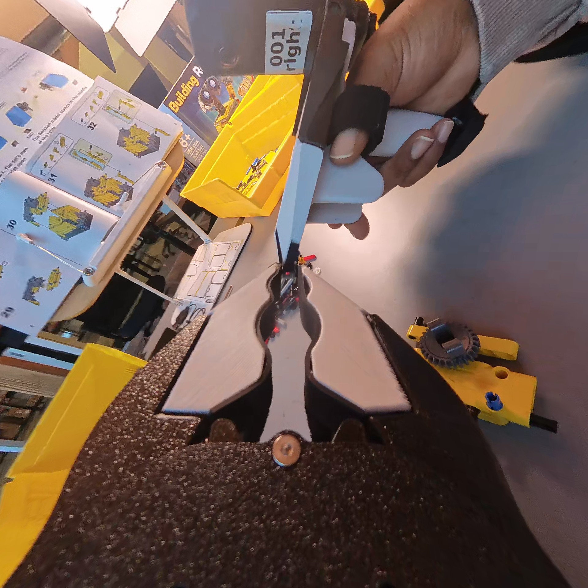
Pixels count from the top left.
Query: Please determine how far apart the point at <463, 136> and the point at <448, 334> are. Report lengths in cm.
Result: 13.2 cm.
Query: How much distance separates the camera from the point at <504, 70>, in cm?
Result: 22.3 cm.
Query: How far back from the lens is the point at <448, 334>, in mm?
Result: 139 mm.
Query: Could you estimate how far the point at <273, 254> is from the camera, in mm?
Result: 358 mm.
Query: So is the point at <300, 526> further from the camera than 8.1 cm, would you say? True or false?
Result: False.
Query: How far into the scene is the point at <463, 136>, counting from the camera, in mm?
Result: 163 mm.
